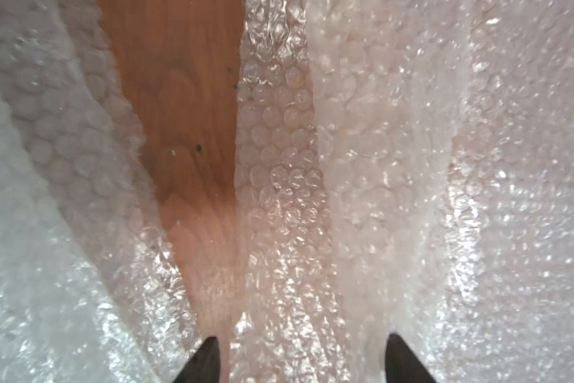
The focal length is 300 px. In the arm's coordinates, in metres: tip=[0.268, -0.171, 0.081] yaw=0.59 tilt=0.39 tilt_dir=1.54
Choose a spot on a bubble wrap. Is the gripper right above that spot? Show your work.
Bubble wrap: at (15, 352)
Where the gripper would land: (277, 253)
Offset right in the picture ≈ -0.120 m
Offset up in the picture ≈ -0.030 m
Picture right, in the arm's axes = (cos(yaw), sin(yaw)) = (cos(0.59), sin(0.59)) = (0.831, 0.556)
Picture up, in the arm's axes = (-sin(yaw), cos(yaw)) = (-0.556, 0.831)
Move = offset right · picture right + offset up · picture up = -0.120 · (0.831, 0.556) + (-0.030) · (-0.556, 0.831) = (-0.083, -0.092) m
New position = tip + move = (0.268, -0.171) + (-0.083, -0.092) = (0.185, -0.263) m
Length of the move = √((-0.083)² + (-0.092)²) = 0.124 m
Lined up (within 0.02 m)? 0.124 ≥ 0.02, so no
